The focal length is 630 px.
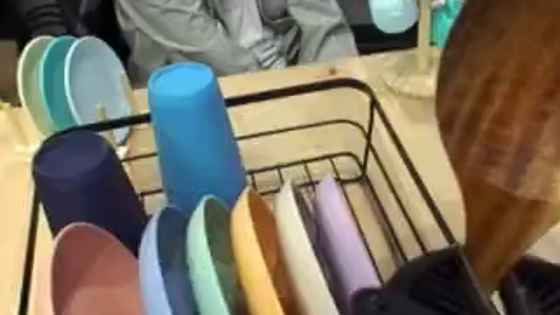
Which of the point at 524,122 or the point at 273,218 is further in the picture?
the point at 273,218

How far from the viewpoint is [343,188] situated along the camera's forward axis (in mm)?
627

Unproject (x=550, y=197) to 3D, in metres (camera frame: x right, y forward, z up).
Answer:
(0.074, 0.167, -0.011)

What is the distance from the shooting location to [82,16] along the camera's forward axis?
1.474 metres

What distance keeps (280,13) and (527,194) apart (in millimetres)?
1251

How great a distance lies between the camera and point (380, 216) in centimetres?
59.3

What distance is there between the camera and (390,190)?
2.046ft

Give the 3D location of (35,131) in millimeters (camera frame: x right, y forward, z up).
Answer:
(-265, 725, 27)

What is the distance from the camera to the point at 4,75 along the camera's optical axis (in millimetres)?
1820

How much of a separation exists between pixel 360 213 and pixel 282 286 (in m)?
0.272

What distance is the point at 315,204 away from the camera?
0.376 metres

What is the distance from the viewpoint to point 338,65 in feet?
2.725

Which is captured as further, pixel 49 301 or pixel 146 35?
pixel 146 35

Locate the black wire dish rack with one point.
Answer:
(386, 181)

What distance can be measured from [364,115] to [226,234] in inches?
15.34

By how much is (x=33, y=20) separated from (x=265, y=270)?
1929 millimetres

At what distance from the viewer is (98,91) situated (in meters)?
0.695

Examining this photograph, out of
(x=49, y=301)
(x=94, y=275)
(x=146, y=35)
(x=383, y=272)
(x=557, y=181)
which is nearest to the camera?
(x=557, y=181)
